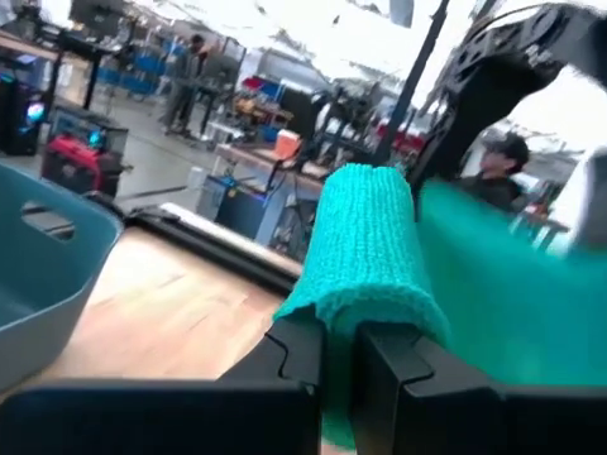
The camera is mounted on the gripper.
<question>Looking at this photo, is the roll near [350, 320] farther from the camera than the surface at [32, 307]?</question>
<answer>no</answer>
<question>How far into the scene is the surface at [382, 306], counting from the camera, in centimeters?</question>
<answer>around 7.9 cm</answer>
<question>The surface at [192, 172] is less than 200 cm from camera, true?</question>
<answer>no</answer>
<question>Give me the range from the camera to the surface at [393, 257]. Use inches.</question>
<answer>around 3.6 in</answer>
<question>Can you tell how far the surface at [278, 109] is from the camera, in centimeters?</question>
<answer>around 492.8 cm</answer>
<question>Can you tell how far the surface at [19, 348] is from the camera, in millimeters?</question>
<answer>around 266 mm</answer>
